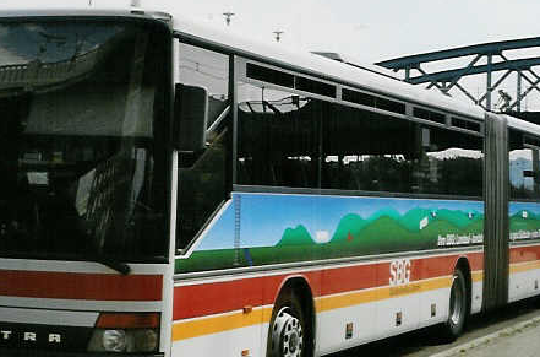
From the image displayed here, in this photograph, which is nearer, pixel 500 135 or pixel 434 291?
pixel 434 291

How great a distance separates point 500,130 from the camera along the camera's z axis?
57.1 ft

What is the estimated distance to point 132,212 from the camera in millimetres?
7632

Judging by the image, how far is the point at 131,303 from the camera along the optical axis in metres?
7.53

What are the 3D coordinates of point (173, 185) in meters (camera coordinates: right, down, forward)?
(-0.66, 0.05, 7.77)

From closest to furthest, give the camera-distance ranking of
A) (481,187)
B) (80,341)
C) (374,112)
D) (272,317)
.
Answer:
(80,341)
(272,317)
(374,112)
(481,187)

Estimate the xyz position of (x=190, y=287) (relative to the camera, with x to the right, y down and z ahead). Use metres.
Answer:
(-0.56, 0.76, 8.01)

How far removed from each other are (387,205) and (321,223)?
201 centimetres

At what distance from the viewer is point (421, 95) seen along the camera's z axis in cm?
1394

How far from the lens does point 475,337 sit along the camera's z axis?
15.5 m

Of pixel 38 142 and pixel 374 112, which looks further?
pixel 374 112

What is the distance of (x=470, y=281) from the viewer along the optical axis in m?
15.6

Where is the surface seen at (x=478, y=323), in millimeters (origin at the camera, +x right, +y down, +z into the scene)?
(3224, 2236, 17808)

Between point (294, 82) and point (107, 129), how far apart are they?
9.01 ft

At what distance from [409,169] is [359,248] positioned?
2036 millimetres

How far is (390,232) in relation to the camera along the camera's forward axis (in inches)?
484

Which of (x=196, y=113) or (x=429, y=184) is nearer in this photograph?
(x=196, y=113)

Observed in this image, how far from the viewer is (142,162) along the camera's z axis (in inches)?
302

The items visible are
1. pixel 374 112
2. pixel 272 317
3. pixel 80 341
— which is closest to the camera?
pixel 80 341

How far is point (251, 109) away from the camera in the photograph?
921cm

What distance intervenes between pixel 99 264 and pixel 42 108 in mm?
1124

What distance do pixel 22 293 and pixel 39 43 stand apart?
1.70 m

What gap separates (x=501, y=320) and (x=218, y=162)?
418 inches
